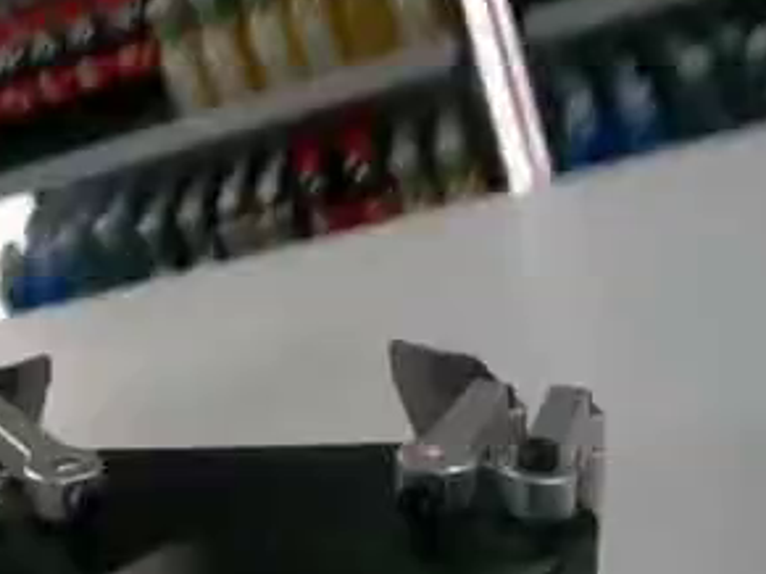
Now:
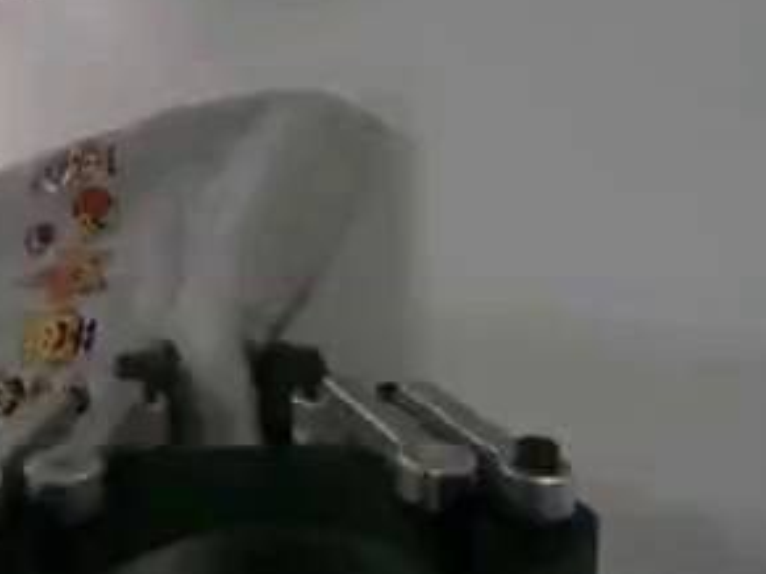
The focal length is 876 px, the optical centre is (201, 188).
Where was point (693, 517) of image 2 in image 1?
out of view
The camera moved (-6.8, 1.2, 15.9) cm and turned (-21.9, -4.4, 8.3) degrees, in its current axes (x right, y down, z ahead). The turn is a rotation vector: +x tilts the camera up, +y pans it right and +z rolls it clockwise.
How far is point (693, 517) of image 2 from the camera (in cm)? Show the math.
Match in image 1: out of view, so can't triangulate
Depth by eye ≈ 15.3 cm
